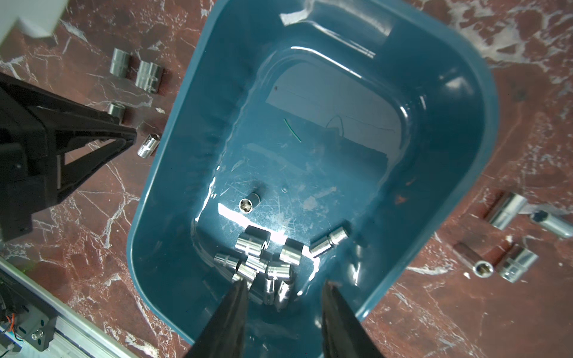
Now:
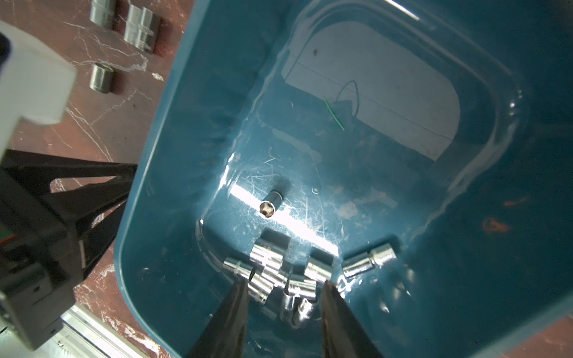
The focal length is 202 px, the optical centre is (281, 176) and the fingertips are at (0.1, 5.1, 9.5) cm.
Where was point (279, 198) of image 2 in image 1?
[257, 198]
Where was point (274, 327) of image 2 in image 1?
[261, 312]
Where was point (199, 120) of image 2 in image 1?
[194, 139]
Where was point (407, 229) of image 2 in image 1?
[355, 214]
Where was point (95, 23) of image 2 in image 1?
[112, 73]
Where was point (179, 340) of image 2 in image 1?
[184, 322]
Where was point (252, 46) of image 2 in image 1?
[231, 85]
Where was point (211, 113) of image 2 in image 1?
[202, 134]
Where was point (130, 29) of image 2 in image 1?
[140, 77]
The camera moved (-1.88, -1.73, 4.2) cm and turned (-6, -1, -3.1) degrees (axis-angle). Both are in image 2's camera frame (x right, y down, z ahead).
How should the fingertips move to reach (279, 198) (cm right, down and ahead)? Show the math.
In image 1: (257, 198)
Lens distortion: small
With the camera's turn undone = (257, 198) rotated by (6, 1, 3.1) degrees = (260, 176)
Shift in y = 176 − 198 = -22 px
Pixels from centre = 176 − 176 = 0 px
Depth = (focal length × move down − pixels from centre × move ahead) / shift = (202 × (-1.73) − 0 × 4.2) / (-22) = (-349.46 − 0) / (-22) = -349.46 / (-22) = 15.9 cm
Right of the camera = (x − centre x) × depth / focal length = (279 − 281) × 15.9 / 202 = -0.2 cm
Down from the camera = (y − centre y) × depth / focal length = (198 − 176) × 15.9 / 202 = 1.7 cm
Offset = (right, down, depth) − fingertips = (-0.2, 1.7, 15.9) − (0.1, 5.1, 9.5) = (-0.3, -3.4, 6.4) cm
Would the fingertips close on that exact spot? no
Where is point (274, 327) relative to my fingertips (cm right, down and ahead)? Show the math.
In image 1: (261, 312)
Lens distortion: small
With the camera's turn undone = (261, 312) rotated by (6, 1, 3.1) degrees = (259, 282)
Shift in y = 282 − 327 = -45 px
Pixels from centre = 282 − 176 = 106 px
Depth = (focal length × move down − pixels from centre × move ahead) / shift = (202 × (-1.73) − 106 × 4.2) / (-45) = (-349.46 − 445.2) / (-45) = -794.66 / (-45) = 17.7 cm
Right of the camera ≈ -0.7 cm
Down from the camera ≈ 12.4 cm
Offset = (right, down, depth) − fingertips = (-0.7, 12.4, 17.7) − (0.1, 5.1, 9.5) = (-0.8, 7.3, 8.2) cm
Would the fingertips close on that exact spot? no
